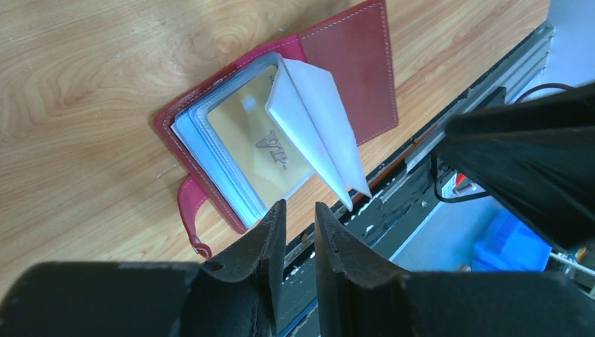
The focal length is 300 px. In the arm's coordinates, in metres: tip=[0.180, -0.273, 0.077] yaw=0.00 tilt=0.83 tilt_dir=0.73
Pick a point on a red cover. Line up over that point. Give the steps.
Red cover: at (344, 45)
Where the gripper would land: (240, 171)
Error right in the picture ~ 0.066 m
Error up in the picture ~ 0.076 m
Picture right, in the arm's axes = (cos(yaw), sin(yaw)) = (cos(0.00), sin(0.00)) = (1.000, 0.000)
Picture up, in the arm's axes = (-sin(yaw), cos(yaw)) = (0.000, 1.000)
Move = error right * picture right + error up * picture up = 0.066 * (1.000, 0.000) + 0.076 * (0.000, 1.000) = (0.066, 0.076) m
Target = tip + move = (0.180, -0.273) + (0.066, 0.076) = (0.246, -0.197) m
Length of the move = sqrt(0.066**2 + 0.076**2) = 0.101 m
Lined up to begin with (within 0.02 m)? 0.101 >= 0.02, so no
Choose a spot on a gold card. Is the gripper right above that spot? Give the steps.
Gold card: at (273, 165)
Where the gripper would land: (240, 171)
Error right in the picture ~ 0.026 m
Error up in the picture ~ -0.002 m
Picture right, in the arm's axes = (cos(yaw), sin(yaw)) = (cos(0.00), sin(0.00)) = (1.000, 0.000)
Picture up, in the arm's axes = (-sin(yaw), cos(yaw)) = (0.000, 1.000)
Move = error right * picture right + error up * picture up = 0.026 * (1.000, 0.000) + (-0.002) * (0.000, 1.000) = (0.026, -0.002) m
Target = tip + move = (0.180, -0.273) + (0.026, -0.002) = (0.206, -0.275) m
Length of the move = sqrt(0.026**2 + (-0.002)**2) = 0.026 m
Lined up (within 0.02 m)? 0.026 >= 0.02, so no
